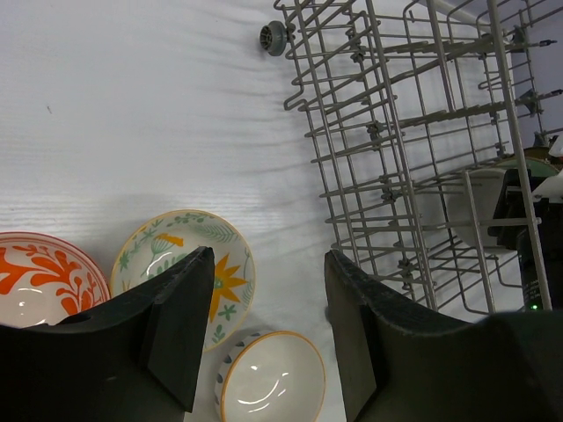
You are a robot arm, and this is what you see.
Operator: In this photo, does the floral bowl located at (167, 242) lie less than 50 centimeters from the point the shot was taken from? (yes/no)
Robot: Yes.
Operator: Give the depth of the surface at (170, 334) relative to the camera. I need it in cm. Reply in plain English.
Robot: I'd estimate 9 centimeters.
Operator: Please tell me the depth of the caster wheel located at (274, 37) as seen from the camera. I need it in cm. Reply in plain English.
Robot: 37 centimeters or so.
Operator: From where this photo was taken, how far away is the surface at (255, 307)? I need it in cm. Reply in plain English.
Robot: Somewhere near 37 centimeters.
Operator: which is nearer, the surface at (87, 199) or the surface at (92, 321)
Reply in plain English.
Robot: The surface at (92, 321) is the nearer one.
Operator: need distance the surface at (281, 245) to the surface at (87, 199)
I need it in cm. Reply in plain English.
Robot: Just about 20 centimeters.
